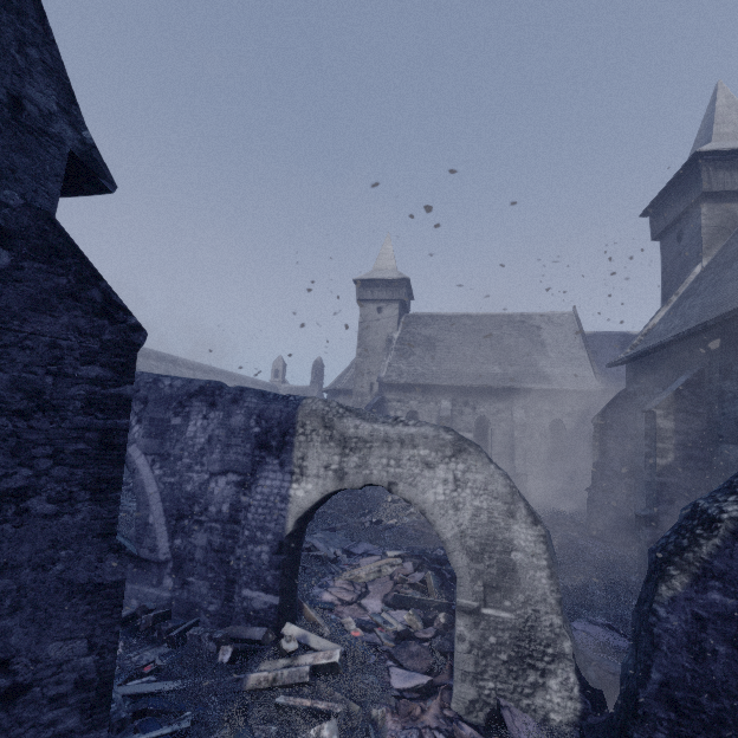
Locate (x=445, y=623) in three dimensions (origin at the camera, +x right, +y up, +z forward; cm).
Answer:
(150, -504, 746)

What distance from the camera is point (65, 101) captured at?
4.78m

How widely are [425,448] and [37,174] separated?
6.19 metres

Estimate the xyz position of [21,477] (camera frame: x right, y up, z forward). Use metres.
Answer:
(-3.80, -1.19, 4.14)

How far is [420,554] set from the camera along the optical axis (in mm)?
10375

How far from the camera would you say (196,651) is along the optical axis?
19.5 feet

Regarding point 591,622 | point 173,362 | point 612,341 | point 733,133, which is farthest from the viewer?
point 173,362

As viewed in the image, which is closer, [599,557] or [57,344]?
[57,344]

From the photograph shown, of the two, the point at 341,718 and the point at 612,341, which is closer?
the point at 341,718

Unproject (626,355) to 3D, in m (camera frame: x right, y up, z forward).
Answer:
(9.38, 0.50, 13.82)

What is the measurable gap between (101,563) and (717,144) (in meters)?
23.0

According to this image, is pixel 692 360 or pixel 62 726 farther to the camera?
pixel 692 360

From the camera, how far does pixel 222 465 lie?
704 cm

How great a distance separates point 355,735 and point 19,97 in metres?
8.41

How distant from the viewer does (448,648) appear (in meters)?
6.34

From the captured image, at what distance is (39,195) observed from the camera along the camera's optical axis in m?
4.52

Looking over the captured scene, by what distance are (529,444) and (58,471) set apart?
75.2 ft

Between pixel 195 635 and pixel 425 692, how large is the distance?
3.74m

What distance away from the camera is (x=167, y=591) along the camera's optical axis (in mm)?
6973

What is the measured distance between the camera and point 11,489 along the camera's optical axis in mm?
4075

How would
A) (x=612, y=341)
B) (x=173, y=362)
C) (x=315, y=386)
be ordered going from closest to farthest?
(x=612, y=341) → (x=173, y=362) → (x=315, y=386)

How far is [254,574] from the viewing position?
6.50 m

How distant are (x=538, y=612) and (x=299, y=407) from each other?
4.76 meters
